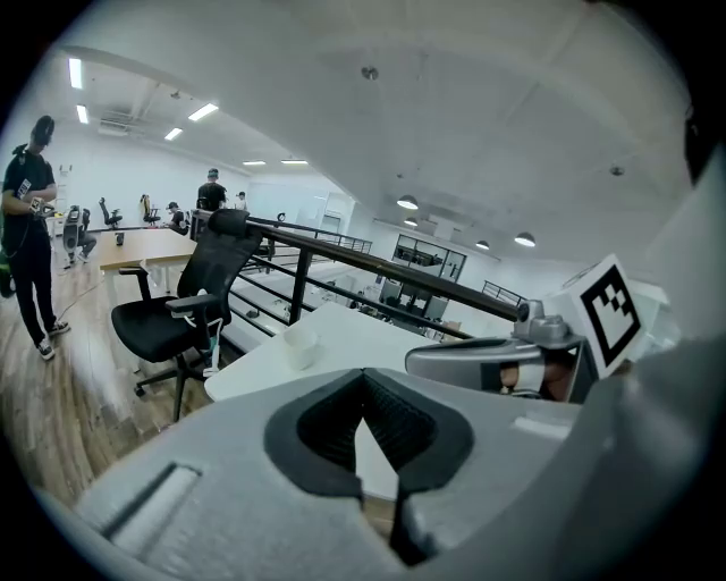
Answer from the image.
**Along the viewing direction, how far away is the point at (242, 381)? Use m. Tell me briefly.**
Looking through the camera, the point at (242, 381) is about 0.28 metres away.

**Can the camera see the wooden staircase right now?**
Nope

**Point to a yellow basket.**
This photo doesn't show any yellow basket.

